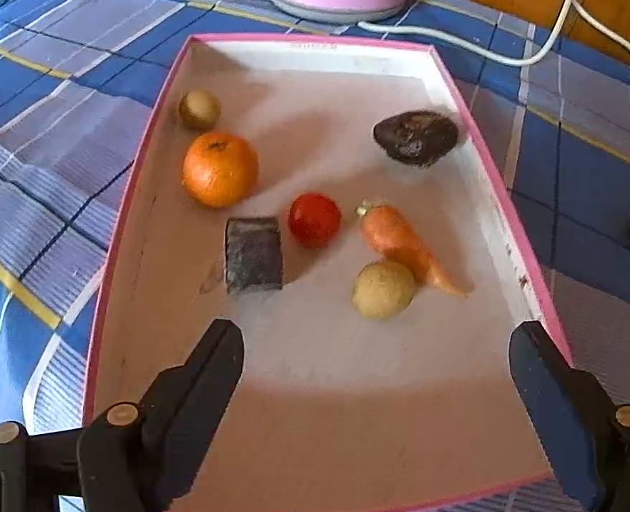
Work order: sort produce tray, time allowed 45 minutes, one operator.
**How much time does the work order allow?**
45 minutes

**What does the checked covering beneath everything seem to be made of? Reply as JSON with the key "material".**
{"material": "fabric"}

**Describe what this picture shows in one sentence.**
A gripper's two dark jaws reach over a shallow pink-rimmed tray holding an orange, a carrot, a red round item, a dark wrinkled avocado-like item, a dark grey block and two small tan round items, all on a blue checked cloth.

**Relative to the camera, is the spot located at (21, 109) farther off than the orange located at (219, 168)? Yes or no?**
Yes

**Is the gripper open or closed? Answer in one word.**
Open

